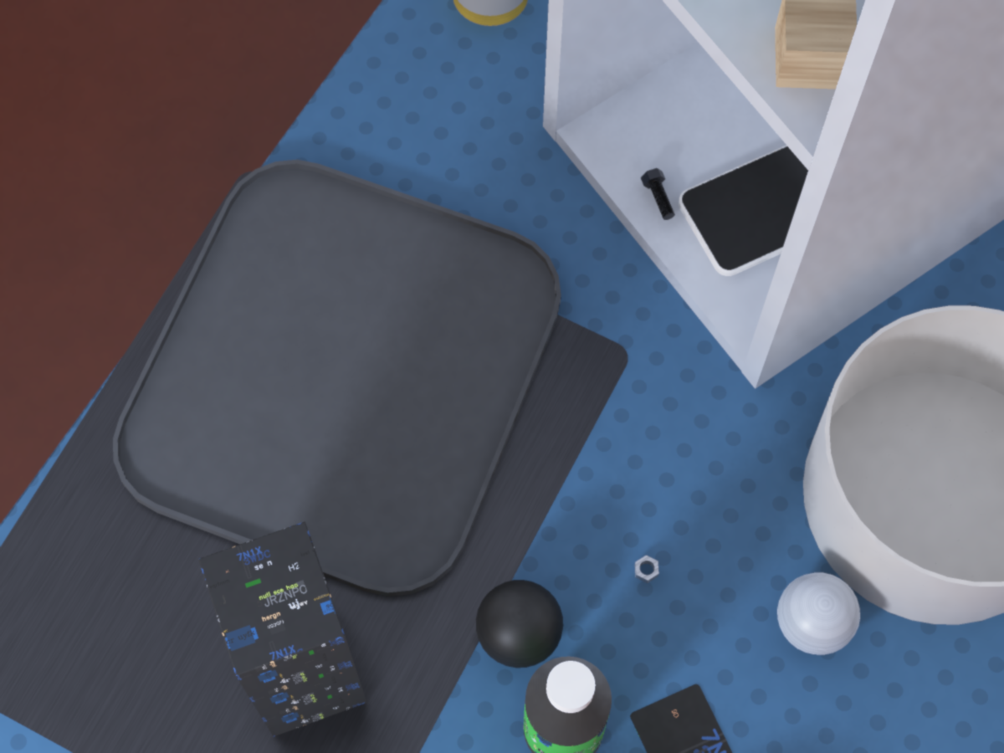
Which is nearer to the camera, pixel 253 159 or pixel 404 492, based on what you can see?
pixel 404 492

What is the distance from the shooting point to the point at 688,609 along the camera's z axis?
1.31m

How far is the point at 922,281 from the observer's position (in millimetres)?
1409

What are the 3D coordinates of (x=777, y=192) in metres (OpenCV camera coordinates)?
(0.210, -0.141, 1.409)

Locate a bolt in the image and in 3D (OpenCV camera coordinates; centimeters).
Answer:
(658, 192), at (11.9, -14.0, 140.6)

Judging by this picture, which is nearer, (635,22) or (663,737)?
(663,737)

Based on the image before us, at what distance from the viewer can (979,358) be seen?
1341 mm

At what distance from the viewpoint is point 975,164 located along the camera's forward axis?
1240 mm

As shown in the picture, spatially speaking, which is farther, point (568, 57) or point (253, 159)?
point (253, 159)

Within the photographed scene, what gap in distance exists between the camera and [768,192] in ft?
4.62

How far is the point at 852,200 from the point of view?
3.702 ft

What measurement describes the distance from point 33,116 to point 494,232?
1.01 meters

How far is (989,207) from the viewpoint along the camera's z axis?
1.36 meters

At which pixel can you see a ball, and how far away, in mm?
[818,613], 1257 mm

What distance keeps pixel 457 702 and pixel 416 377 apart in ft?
0.80

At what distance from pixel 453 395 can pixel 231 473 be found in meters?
0.17

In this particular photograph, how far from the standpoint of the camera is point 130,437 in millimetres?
1358

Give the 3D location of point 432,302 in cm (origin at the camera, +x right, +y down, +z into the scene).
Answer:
(-5.3, -5.6, 139.8)

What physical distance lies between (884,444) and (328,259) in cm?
44.0
